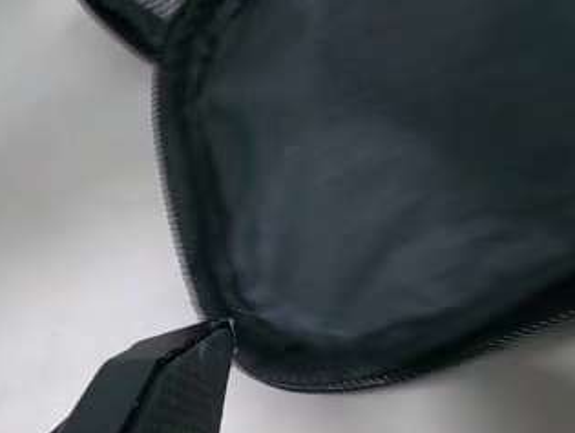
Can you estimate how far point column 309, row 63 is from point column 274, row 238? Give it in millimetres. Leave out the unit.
45
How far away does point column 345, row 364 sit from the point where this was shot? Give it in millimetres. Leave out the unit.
131
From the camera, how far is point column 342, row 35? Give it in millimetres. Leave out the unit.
170
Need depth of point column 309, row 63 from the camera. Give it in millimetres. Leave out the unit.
172
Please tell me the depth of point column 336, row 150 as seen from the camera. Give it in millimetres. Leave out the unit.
155
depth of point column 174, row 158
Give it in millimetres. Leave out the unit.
175
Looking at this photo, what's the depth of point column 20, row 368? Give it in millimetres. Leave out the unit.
187
